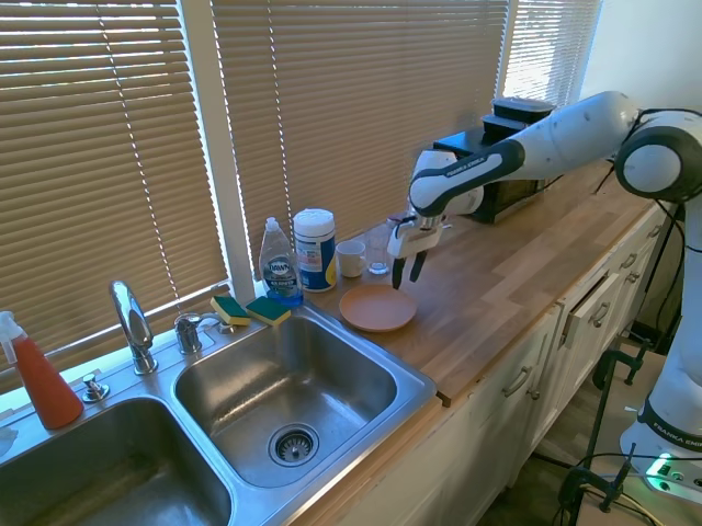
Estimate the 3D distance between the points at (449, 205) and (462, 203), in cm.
4.5
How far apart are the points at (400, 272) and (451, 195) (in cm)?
27.8
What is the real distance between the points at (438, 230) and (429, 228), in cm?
7.6
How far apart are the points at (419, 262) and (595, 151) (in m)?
0.52
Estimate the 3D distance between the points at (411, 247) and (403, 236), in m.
0.06
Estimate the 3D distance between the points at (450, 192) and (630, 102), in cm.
32.0
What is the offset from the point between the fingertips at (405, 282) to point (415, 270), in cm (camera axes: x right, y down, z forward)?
2.9, -3.1, 2.0
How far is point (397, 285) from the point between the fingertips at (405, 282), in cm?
5.0
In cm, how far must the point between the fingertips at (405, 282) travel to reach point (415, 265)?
5.4
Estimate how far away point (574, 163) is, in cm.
76.1
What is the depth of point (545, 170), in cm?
78.9
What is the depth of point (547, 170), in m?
0.79
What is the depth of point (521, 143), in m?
0.79
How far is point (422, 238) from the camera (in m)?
1.09
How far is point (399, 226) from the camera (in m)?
1.01
